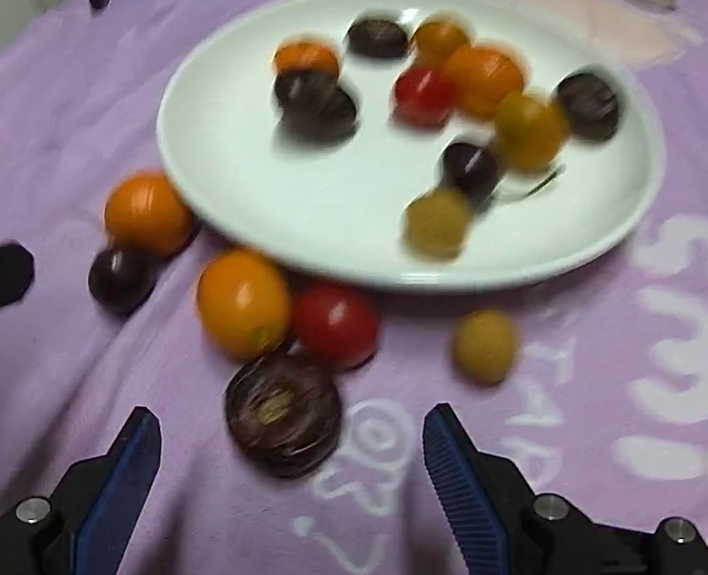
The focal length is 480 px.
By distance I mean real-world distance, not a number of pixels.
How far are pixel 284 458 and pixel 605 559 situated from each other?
3.89 inches

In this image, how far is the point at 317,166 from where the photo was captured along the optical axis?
0.727 ft

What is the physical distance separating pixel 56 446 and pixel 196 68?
0.209m

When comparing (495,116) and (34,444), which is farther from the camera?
(495,116)

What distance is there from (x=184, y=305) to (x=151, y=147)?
0.113m

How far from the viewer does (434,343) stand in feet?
0.575

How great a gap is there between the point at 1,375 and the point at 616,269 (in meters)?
0.278

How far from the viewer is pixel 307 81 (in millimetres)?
210

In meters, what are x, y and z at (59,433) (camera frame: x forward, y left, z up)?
(0.155, 0.114, -0.058)

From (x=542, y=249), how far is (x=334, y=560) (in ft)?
0.450

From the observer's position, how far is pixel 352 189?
0.698 ft

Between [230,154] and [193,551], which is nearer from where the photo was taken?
[193,551]

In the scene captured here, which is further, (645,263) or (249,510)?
(645,263)

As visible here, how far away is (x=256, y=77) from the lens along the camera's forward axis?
0.862ft

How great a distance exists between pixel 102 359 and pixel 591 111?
258 mm

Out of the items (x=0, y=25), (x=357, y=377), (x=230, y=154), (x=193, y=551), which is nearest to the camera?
(x=193, y=551)

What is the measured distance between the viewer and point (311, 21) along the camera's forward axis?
0.283 metres

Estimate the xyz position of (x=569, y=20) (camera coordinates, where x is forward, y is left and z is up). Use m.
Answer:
(0.325, -0.186, 0.219)

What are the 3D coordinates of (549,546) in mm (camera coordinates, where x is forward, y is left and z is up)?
(69, -35, -44)

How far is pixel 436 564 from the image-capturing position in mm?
132

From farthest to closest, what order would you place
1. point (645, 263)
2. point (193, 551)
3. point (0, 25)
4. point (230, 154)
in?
point (0, 25) > point (230, 154) > point (645, 263) > point (193, 551)

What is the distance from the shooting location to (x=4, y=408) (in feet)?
0.524

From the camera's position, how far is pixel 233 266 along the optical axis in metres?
0.160
